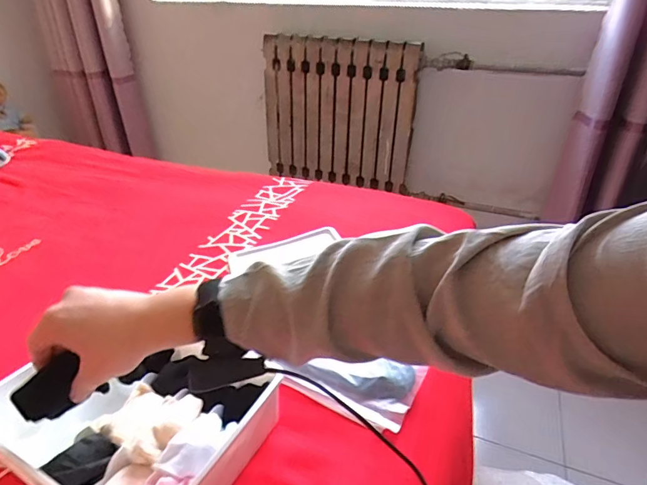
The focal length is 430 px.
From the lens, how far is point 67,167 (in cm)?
125.3

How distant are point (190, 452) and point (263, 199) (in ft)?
2.282

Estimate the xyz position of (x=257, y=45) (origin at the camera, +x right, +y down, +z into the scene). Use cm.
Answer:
(-23.9, -71.5, 156.4)

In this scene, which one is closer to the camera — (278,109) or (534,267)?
(534,267)

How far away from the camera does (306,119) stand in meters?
1.625

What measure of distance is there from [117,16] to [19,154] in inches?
29.93

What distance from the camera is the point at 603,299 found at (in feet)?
0.842

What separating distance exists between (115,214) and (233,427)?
0.741 meters

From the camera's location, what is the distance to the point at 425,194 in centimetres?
182.0

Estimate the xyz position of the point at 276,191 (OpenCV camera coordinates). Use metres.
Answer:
(-0.117, -0.128, 1.087)

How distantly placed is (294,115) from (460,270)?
1.429 meters

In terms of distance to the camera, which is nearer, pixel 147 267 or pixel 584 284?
pixel 584 284

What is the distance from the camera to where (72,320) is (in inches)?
15.46

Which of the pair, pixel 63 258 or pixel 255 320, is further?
pixel 63 258

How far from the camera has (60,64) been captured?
1.842 metres

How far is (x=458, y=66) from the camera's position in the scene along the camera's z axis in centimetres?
157.7

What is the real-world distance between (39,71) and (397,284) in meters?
2.127

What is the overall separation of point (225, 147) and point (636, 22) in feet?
5.216

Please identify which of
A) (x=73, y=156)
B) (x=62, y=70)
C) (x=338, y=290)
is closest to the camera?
(x=338, y=290)

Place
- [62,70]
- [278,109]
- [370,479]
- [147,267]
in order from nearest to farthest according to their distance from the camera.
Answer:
[370,479] < [147,267] < [278,109] < [62,70]

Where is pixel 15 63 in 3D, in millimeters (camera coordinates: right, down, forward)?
(-1297, -754, 1817)

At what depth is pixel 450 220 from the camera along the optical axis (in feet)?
3.178

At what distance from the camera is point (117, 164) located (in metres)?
1.251
